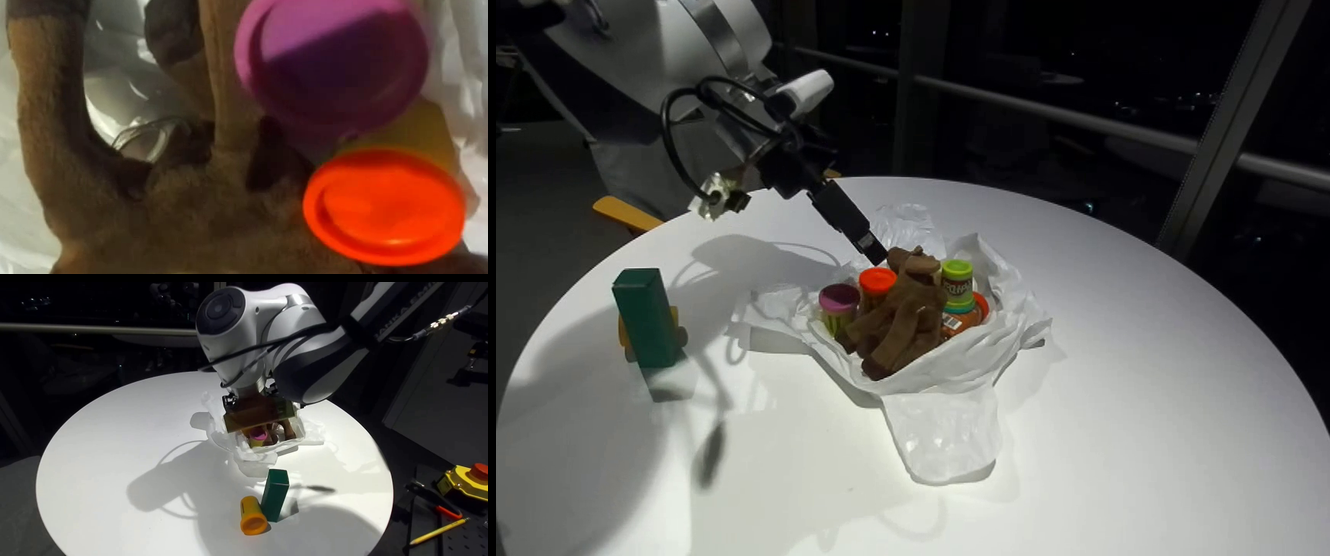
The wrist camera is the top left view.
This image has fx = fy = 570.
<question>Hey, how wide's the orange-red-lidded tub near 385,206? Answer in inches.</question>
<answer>1.9 inches.</answer>
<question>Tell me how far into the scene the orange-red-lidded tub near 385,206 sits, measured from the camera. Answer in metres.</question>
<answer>0.187 metres.</answer>
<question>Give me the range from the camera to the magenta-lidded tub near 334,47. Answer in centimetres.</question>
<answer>15.1 centimetres.</answer>
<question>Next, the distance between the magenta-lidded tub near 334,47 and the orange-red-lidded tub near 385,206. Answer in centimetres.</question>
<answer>6.1 centimetres.</answer>
